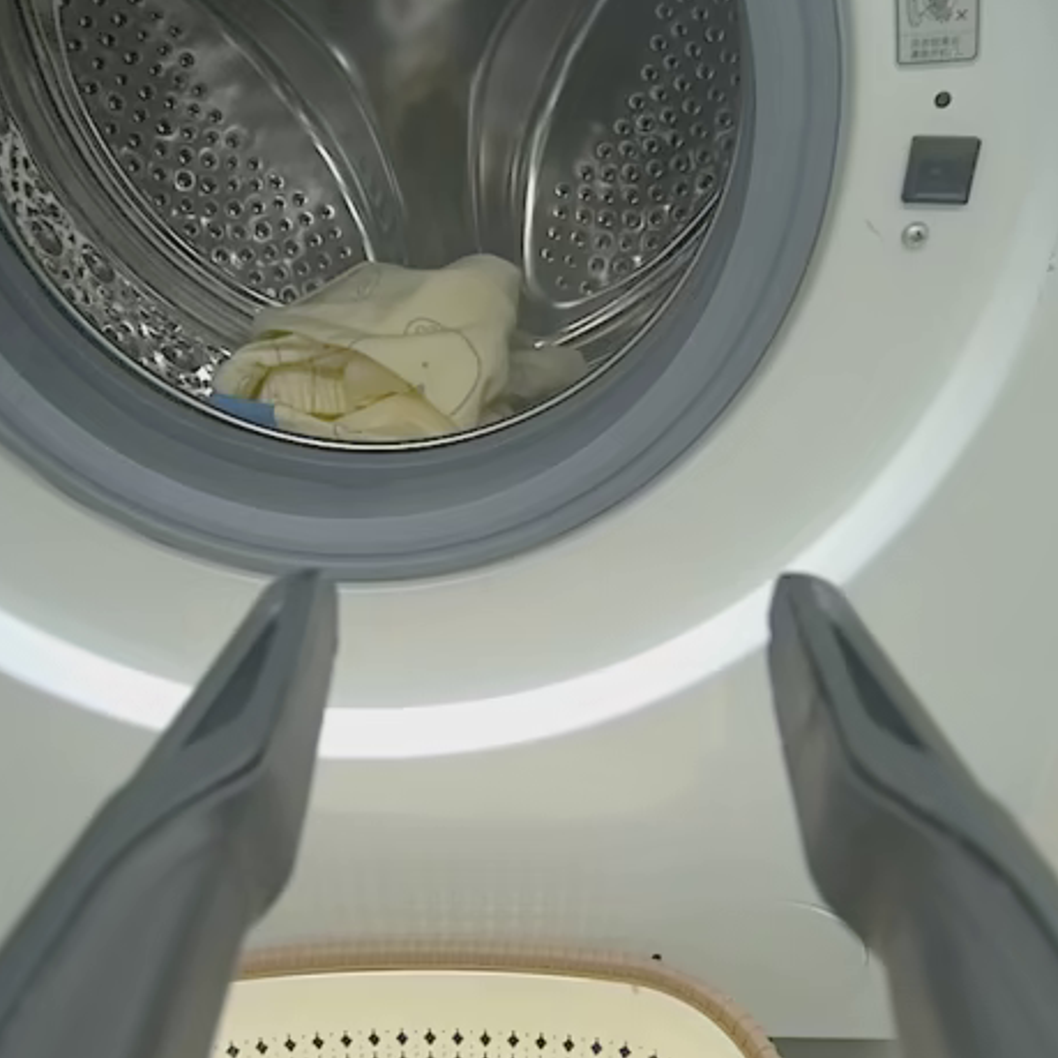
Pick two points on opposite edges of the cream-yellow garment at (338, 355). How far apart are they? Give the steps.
Real size ~ 15.1 cm
Endpoints: (222, 364), (523, 341)
Size in pixels = sqrt((523 - 222)**2 + (364 - 341)**2) = 302 px
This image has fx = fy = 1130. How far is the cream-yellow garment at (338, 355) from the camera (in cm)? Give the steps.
Depth = focal length * real size / size in pixels = 1130 * 15.1 / 302 = 56.5 cm
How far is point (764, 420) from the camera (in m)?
0.41
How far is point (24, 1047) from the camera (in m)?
0.06
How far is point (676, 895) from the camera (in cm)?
51.9
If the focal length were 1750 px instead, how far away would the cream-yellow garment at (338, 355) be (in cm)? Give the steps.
Depth = focal length * real size / size in pixels = 1750 * 15.1 / 302 = 87.5 cm
